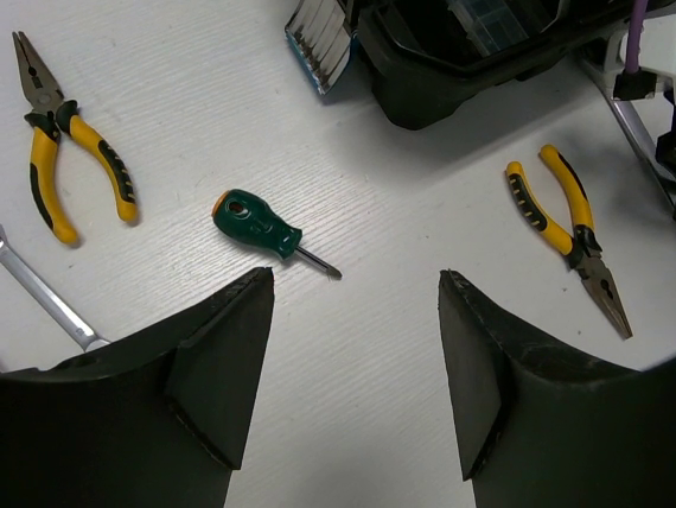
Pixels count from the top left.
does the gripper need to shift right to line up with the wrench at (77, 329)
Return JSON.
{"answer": false}
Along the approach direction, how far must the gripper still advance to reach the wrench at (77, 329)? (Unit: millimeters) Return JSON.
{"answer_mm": 55}
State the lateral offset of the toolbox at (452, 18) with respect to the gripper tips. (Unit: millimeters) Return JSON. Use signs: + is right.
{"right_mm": 74}
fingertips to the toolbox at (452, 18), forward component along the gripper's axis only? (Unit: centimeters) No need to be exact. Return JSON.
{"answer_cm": 32}
